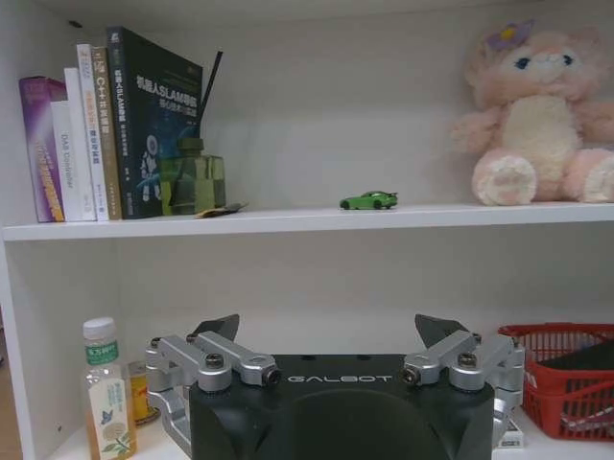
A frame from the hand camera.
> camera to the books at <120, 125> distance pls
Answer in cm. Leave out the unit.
50.8
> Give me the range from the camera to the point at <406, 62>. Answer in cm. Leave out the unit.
63.9
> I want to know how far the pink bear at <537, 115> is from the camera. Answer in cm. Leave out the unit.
52.2
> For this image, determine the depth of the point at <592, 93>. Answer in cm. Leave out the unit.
53.7
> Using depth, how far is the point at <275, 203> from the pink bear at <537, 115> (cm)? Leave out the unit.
43.0
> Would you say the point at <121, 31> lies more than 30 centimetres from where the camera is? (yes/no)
yes
